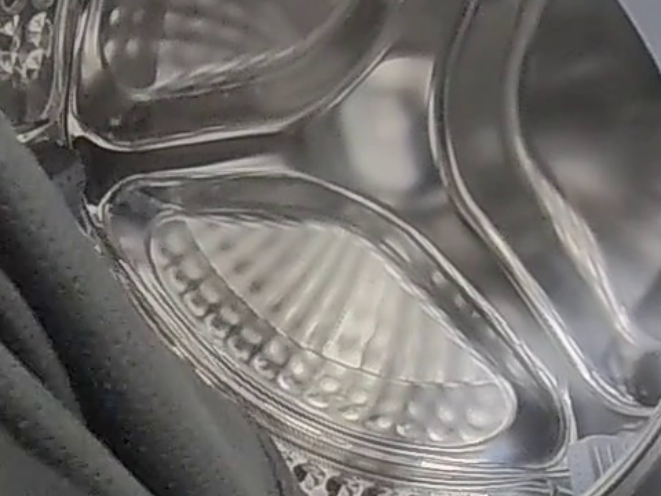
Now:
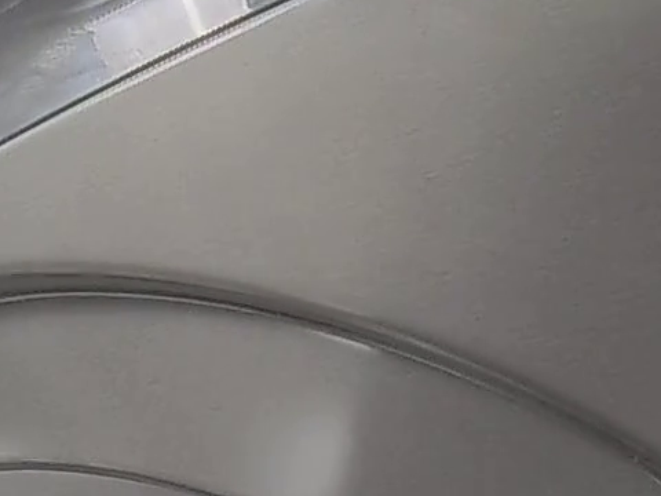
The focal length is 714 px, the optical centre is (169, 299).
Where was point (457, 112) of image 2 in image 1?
out of view
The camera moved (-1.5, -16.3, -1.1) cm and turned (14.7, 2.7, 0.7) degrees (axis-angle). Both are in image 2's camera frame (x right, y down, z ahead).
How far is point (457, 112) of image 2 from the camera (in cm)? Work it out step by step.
Match in image 1: out of view, so can't triangulate
Estimated depth ≈ 10.7 cm
